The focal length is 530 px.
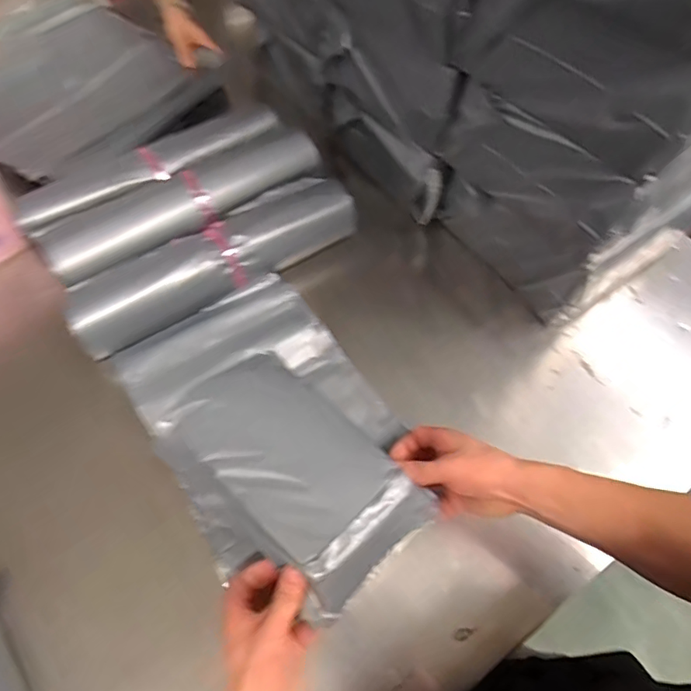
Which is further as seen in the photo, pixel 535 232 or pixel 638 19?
pixel 535 232

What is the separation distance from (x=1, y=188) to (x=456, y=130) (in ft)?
2.053

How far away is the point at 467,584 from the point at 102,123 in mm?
1047

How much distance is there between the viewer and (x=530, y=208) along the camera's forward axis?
2.144 feet

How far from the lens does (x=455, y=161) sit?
709 mm

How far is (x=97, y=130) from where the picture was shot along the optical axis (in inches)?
41.58

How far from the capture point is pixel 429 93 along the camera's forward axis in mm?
663

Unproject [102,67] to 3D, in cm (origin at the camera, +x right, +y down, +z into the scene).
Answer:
(-46.4, -53.1, 101.5)

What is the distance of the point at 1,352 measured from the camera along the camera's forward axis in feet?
2.741

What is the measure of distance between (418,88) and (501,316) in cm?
37.2

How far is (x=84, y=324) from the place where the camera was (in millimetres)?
661

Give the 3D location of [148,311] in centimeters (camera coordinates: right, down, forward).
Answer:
(-25.6, -4.4, 69.1)

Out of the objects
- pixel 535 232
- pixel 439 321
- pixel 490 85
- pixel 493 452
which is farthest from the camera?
pixel 439 321

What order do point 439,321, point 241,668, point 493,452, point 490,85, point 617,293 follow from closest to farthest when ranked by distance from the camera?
point 241,668 < point 493,452 < point 490,85 < point 617,293 < point 439,321

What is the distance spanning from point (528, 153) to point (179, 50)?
0.748 metres

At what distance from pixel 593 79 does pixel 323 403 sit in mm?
419

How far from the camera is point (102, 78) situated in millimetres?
1023

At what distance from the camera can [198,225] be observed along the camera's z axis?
29.71 inches

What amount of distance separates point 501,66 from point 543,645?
1.266m

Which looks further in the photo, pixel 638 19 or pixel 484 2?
pixel 484 2

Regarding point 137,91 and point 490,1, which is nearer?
point 490,1

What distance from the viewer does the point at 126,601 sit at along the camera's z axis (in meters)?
0.614

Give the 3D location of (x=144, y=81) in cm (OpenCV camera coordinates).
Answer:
(-39.5, -51.8, 104.0)
